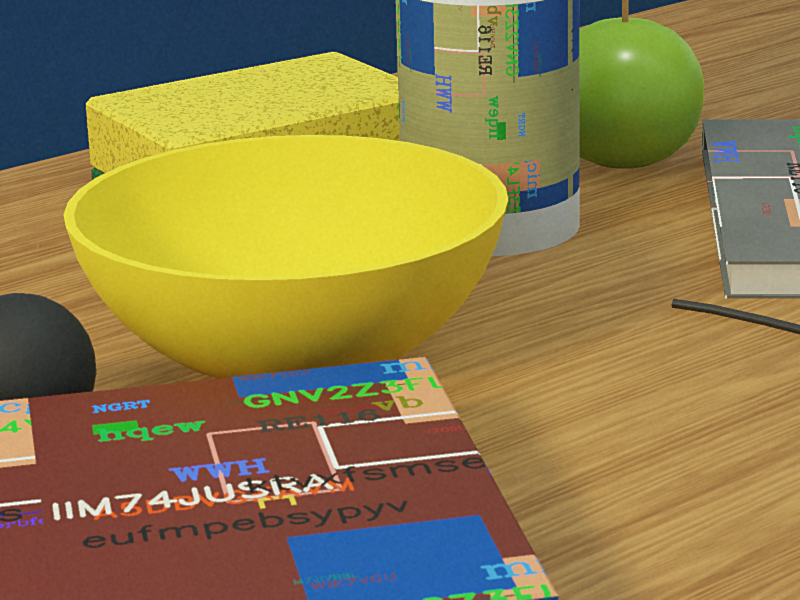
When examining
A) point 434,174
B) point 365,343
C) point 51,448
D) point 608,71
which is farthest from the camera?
point 608,71

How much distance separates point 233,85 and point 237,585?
380mm

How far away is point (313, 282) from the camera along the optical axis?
0.63m

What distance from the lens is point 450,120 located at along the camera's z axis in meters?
0.77

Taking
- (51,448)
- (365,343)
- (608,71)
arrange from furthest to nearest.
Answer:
(608,71) → (365,343) → (51,448)

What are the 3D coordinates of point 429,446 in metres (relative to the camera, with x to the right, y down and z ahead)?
(0.007, 0.037, 0.581)

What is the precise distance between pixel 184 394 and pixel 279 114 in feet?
0.76

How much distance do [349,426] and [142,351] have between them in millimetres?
136

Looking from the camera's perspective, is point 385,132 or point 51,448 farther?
point 385,132

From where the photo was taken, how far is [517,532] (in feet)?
1.76

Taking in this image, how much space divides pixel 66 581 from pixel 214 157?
25.1cm

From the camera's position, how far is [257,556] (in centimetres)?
52.8

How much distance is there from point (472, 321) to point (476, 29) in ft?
0.33

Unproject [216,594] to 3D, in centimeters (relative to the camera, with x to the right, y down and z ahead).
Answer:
(-4.1, 6.6, 51.2)

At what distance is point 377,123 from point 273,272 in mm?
120

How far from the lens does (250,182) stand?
0.75 meters

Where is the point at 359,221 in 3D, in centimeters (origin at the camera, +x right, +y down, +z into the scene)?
(-1.3, -2.6, 74.6)

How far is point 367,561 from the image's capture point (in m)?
0.52

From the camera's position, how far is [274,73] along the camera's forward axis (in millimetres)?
879

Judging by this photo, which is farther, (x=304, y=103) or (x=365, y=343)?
(x=304, y=103)

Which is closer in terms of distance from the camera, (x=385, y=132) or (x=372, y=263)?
(x=372, y=263)

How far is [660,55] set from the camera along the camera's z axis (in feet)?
2.75

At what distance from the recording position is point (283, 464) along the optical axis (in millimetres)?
574
